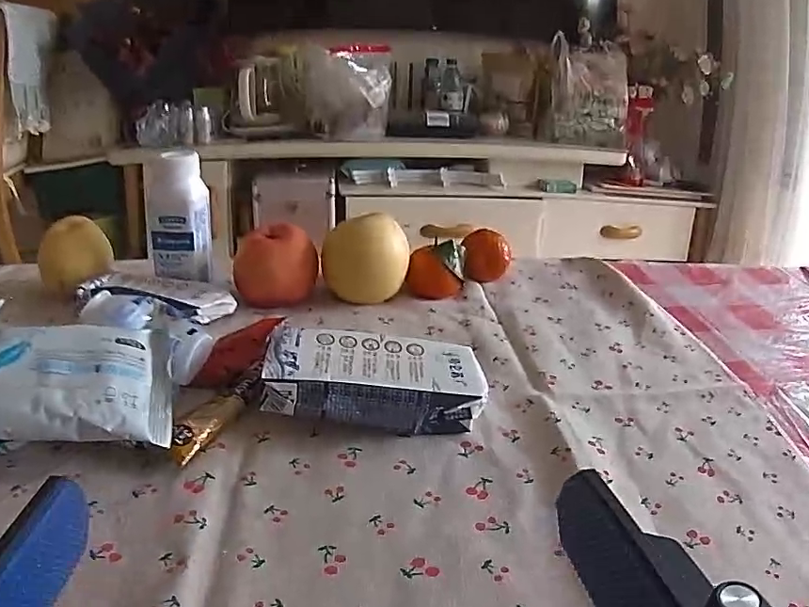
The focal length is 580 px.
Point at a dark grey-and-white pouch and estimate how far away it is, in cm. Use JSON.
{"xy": [371, 383], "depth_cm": 31.8}
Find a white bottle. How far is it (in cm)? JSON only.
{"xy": [178, 214], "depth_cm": 48.3}
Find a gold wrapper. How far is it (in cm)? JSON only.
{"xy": [211, 421], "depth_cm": 32.8}
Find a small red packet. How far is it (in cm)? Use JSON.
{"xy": [244, 345], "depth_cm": 36.8}
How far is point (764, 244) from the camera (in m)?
1.379
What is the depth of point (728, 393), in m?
0.343
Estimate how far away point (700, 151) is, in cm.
152.6
